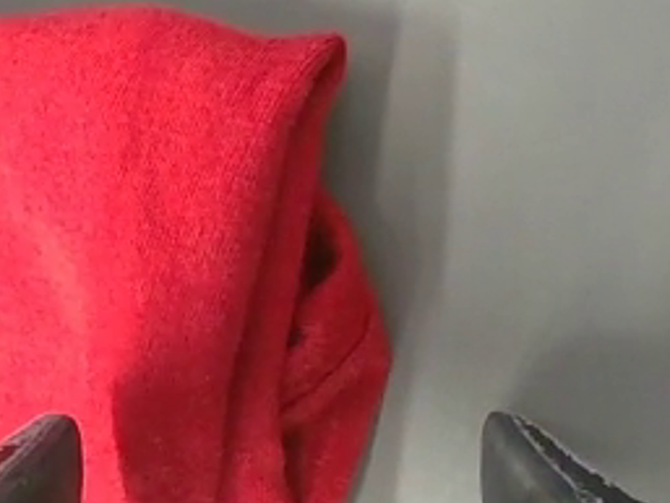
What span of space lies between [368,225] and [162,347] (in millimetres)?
35

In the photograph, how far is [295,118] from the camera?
14.2 cm

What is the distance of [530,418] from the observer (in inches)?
5.70

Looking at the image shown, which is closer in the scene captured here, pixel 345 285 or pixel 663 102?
pixel 663 102

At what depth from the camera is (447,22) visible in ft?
0.452

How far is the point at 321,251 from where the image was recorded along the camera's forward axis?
153 mm

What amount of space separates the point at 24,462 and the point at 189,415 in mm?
37

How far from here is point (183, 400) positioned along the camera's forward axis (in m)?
0.152

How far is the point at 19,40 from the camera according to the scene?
15.5 cm

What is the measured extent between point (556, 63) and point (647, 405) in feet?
0.152

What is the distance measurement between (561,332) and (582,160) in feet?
0.078

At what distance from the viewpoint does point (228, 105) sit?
141 mm

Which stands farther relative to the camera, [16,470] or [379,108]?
[379,108]

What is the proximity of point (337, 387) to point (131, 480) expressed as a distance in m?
0.036

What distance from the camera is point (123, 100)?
0.478 feet

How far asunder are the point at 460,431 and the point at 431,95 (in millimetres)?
49

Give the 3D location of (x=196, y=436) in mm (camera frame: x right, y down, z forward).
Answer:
(-21, 28, 155)

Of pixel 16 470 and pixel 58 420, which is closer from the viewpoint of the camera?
pixel 16 470

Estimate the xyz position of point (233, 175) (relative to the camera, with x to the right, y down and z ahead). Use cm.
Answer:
(-1.4, -1.0, 14.0)

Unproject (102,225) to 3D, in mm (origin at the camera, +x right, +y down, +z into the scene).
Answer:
(-34, -4, 149)

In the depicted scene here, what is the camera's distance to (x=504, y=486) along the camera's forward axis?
0.135 m
